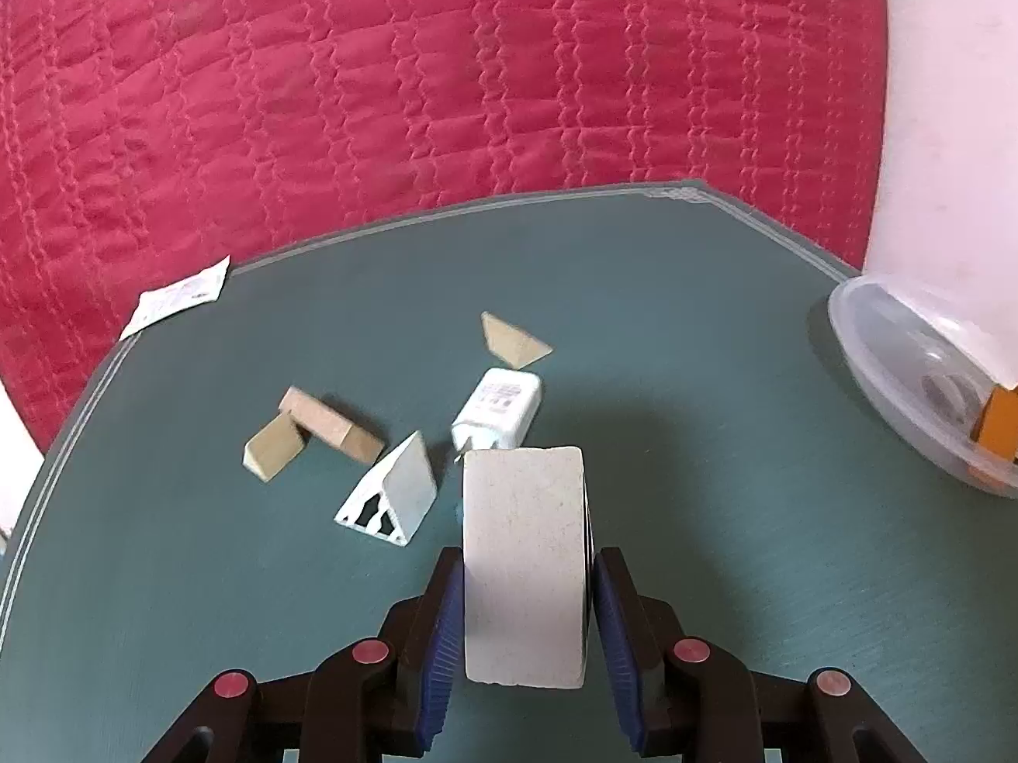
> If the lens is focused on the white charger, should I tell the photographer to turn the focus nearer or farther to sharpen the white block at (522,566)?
Nearer
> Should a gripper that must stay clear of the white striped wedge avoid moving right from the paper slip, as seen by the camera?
Yes
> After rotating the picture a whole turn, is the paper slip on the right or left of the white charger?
Left
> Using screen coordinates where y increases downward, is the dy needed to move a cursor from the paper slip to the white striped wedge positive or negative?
Positive
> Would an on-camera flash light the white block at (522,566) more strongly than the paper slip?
Yes
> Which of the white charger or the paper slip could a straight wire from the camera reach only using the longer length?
The paper slip
